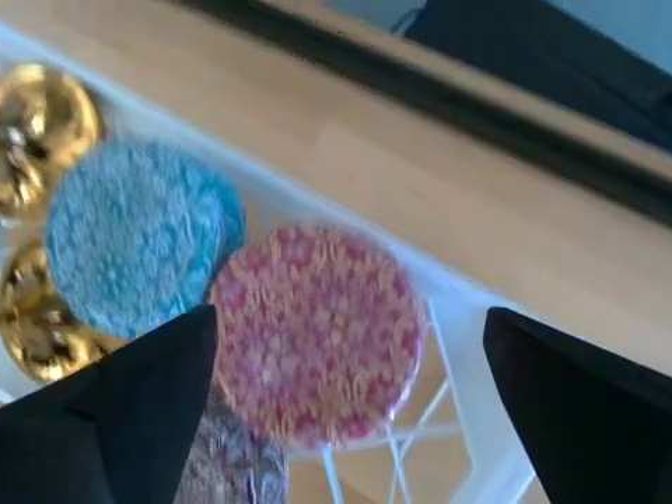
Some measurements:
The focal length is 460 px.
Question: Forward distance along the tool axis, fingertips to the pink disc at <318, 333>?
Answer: about 1.2 cm

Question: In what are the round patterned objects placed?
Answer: A white rack-like container

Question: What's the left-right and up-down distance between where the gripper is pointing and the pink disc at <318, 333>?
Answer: 0.9 cm to the left, 0.8 cm down

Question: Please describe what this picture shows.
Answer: The picture shows dark gripper fingers above a white container holding round objects with patterned blue and pink tops, alongside shiny gold items and a purplish, shiny item.

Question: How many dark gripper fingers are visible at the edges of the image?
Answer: Two dark gripper fingers are visible.

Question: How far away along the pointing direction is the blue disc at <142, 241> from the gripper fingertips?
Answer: about 3.1 cm

